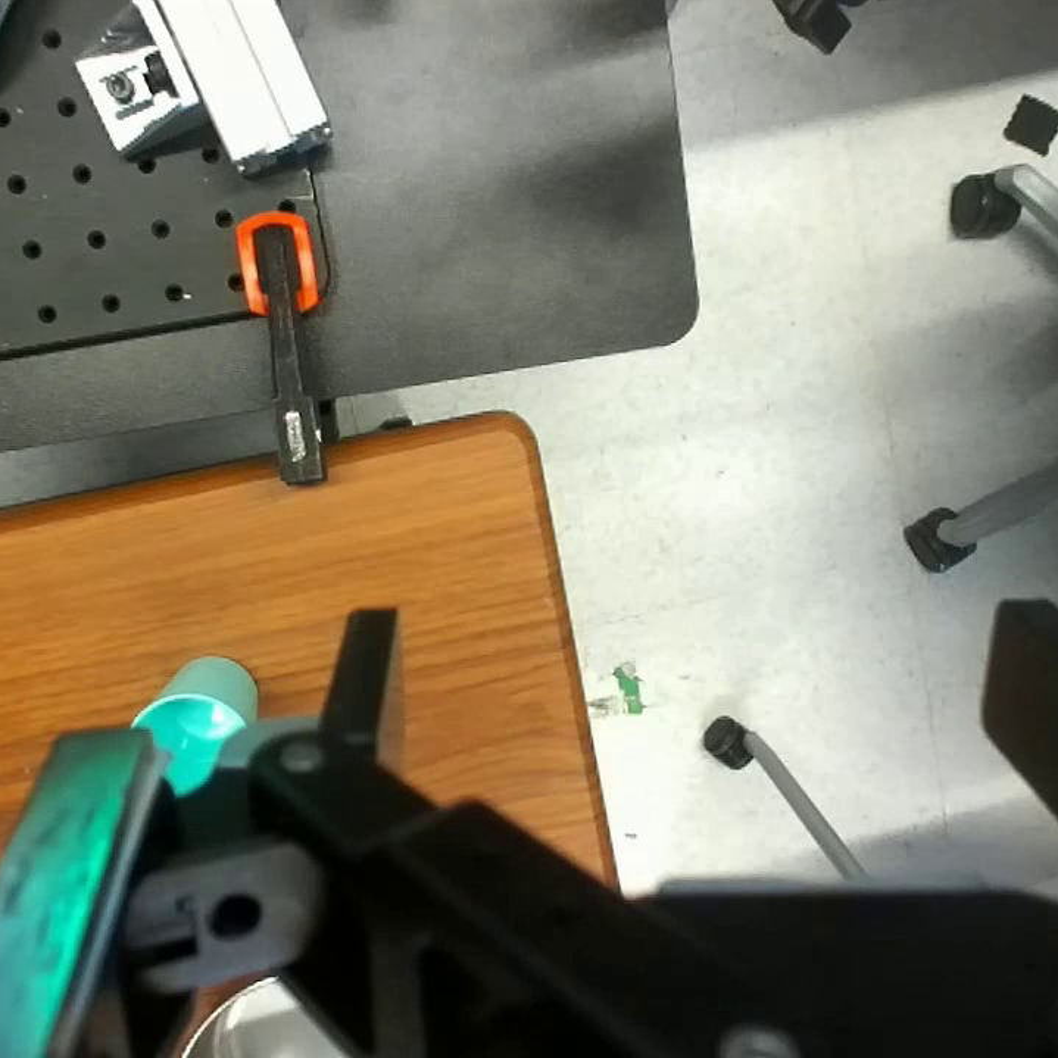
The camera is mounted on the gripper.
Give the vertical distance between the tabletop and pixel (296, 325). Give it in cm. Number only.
1.8
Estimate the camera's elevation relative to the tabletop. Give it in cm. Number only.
46.3
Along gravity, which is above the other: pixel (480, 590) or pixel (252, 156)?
pixel (252, 156)
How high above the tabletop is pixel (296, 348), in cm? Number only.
2.0
